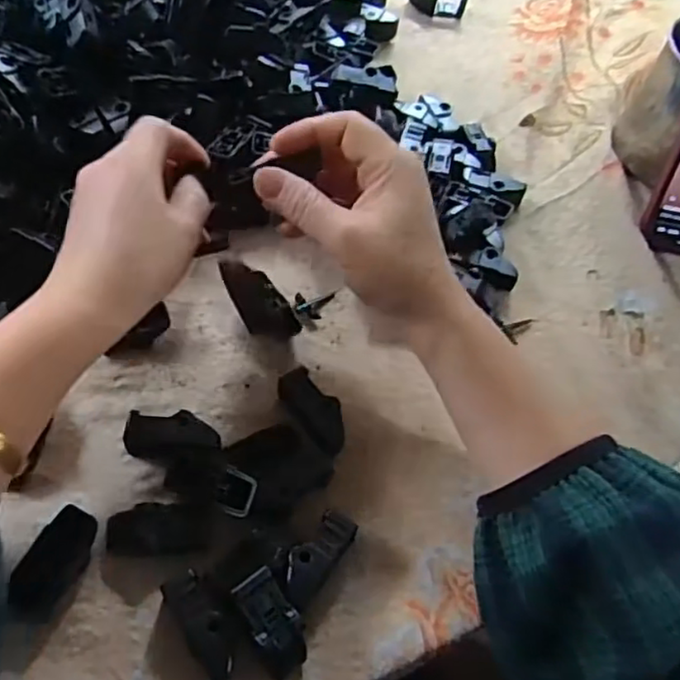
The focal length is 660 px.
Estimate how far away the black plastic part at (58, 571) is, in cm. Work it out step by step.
Edges: (90, 514), (14, 618)
Real span ≈ 6.0 cm
Apparent span = sqrt((90 - 14)^2 + (618 - 514)^2) = 129 px
Depth = focal length * real span / apparent span = 660 * 6.0 / 129 = 30.7 cm
